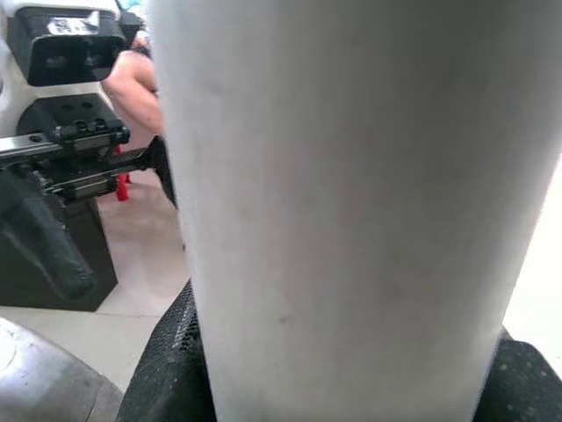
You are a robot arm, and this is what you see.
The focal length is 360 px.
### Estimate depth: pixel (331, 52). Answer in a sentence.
Pixel (331, 52) has a depth from the camera of 0.039 m.

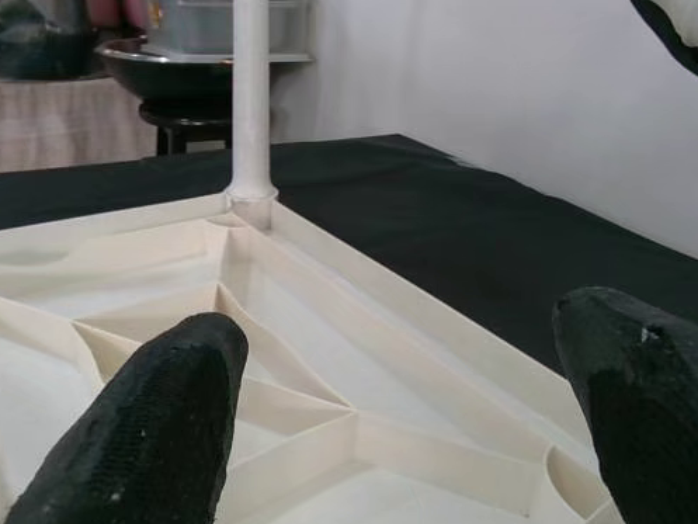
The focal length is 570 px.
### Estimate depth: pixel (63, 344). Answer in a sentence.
Pixel (63, 344) has a depth from the camera of 0.353 m.

